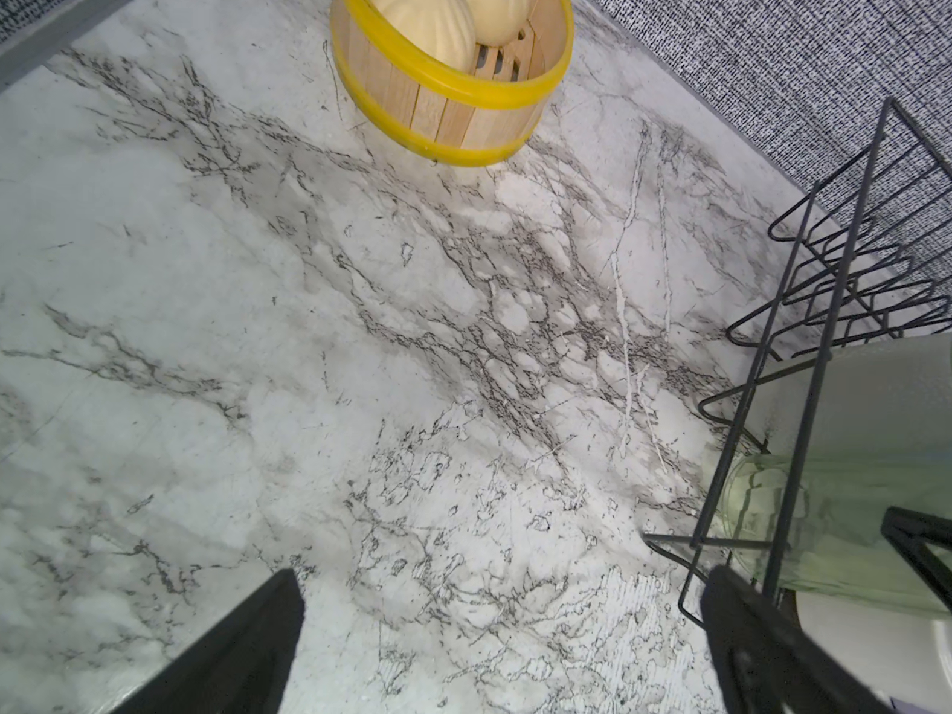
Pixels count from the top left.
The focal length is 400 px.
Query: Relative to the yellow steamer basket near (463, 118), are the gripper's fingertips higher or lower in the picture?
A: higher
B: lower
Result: B
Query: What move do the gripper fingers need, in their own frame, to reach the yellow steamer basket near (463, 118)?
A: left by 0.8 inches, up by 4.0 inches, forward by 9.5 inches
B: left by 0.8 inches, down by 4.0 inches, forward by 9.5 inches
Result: A
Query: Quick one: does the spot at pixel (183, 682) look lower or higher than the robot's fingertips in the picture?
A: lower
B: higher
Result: A
